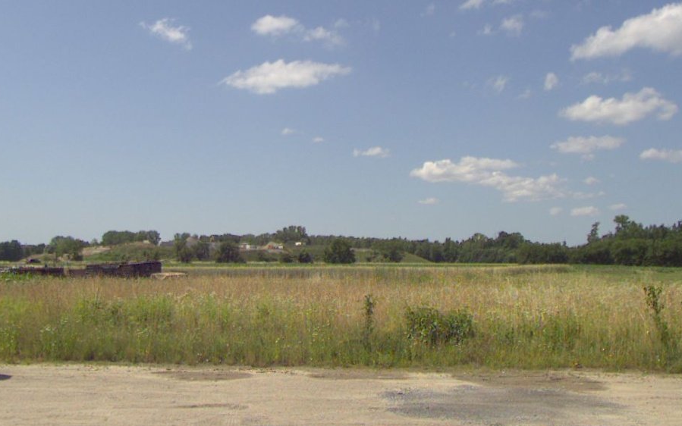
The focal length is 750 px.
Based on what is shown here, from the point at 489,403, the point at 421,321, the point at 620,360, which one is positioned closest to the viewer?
the point at 489,403

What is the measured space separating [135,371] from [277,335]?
3337 millimetres

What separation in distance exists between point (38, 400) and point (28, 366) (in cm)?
306

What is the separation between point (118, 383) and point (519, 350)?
22.2 feet

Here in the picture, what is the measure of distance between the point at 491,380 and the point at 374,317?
125 inches

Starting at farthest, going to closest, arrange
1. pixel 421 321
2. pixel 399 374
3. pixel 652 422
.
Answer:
pixel 421 321 → pixel 399 374 → pixel 652 422

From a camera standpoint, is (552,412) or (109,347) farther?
(109,347)

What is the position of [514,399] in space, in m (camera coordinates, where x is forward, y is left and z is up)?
(9.17, -2.08, -2.17)

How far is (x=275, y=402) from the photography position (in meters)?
8.41

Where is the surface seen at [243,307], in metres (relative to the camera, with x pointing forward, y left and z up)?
(15.58, 2.06, -1.92)

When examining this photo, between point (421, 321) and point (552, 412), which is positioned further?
point (421, 321)

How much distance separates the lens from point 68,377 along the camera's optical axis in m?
9.79

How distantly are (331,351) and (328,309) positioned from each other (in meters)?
1.75

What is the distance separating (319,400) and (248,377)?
1882 mm

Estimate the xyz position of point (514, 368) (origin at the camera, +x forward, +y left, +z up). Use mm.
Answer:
(11839, -2670, -2338)

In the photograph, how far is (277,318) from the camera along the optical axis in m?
13.2

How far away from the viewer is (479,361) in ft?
40.0

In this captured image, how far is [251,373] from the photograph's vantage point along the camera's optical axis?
1063 centimetres

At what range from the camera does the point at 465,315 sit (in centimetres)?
1373

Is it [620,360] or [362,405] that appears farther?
[620,360]

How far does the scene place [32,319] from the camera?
13144 mm

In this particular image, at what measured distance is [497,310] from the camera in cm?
1598

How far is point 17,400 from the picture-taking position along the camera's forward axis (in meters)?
7.83
